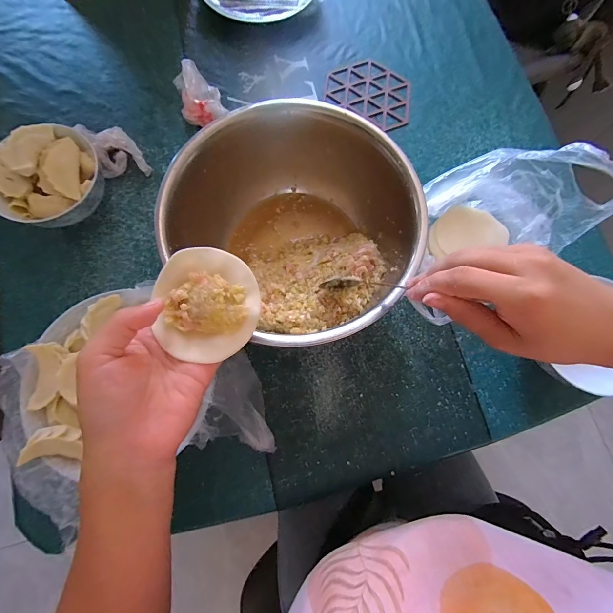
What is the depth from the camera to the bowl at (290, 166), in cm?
36.0
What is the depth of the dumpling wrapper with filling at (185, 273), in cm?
23.3
